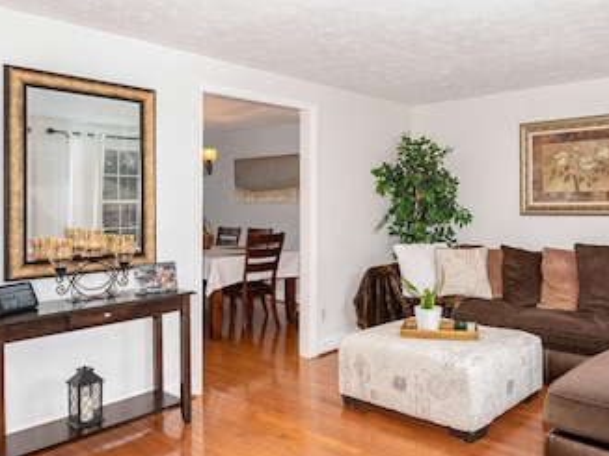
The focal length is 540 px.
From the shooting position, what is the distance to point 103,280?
11.0 feet

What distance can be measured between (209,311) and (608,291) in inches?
143

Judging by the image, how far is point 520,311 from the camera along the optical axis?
4008 mm

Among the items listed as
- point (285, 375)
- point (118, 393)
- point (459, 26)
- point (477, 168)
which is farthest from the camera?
point (477, 168)

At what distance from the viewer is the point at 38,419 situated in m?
3.25

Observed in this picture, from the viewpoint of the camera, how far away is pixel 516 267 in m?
4.42

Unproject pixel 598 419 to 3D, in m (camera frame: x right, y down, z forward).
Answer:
(1.24, 0.80, 2.19)

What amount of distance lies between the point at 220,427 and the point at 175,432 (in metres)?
0.25

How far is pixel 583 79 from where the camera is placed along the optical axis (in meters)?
4.24

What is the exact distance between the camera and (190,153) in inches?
148

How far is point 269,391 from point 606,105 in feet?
11.6

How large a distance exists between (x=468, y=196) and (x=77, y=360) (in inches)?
143

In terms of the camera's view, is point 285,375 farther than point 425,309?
Yes

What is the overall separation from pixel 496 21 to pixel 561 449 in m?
2.21

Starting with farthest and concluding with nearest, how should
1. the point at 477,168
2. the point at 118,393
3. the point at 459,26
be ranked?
the point at 477,168, the point at 118,393, the point at 459,26

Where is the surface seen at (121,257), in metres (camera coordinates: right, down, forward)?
(-1.05, 0.16, 3.35)

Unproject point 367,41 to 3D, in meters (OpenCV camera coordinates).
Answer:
(0.41, -1.19, 3.32)

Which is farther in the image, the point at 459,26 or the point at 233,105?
the point at 233,105

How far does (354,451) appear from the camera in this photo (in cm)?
295

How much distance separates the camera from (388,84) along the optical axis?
180 inches

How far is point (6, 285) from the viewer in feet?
9.61

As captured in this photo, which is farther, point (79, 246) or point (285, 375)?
point (285, 375)

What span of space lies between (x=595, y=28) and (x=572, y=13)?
1.16 feet
